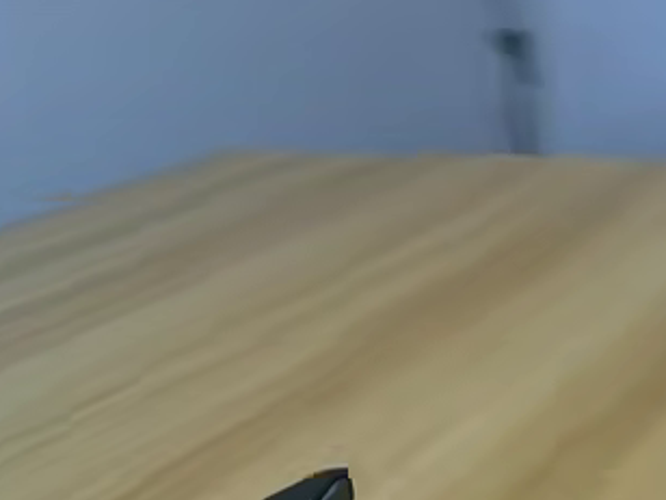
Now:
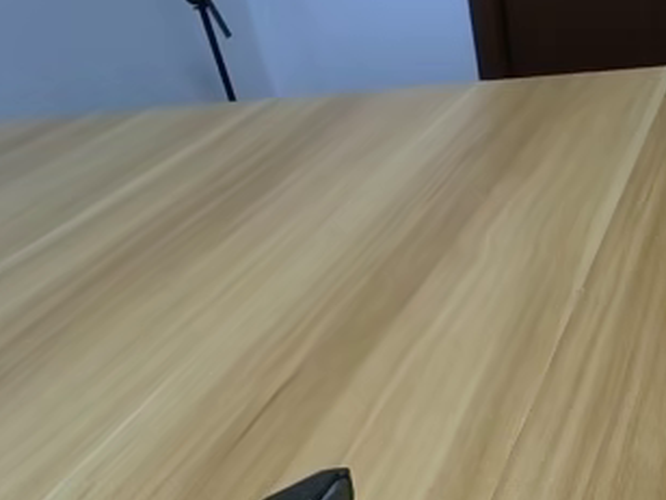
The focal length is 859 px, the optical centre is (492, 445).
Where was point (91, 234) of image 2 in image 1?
[417, 266]
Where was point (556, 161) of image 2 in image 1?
out of view
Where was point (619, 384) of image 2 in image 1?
out of view
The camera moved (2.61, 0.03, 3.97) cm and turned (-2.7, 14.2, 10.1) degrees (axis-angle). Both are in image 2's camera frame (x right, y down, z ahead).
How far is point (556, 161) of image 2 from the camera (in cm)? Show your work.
Same point in image 1: out of view, so can't triangulate
Depth ≈ 51.8 cm
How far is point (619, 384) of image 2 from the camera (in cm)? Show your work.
Same point in image 1: out of view, so can't triangulate
Depth ≈ 32.0 cm
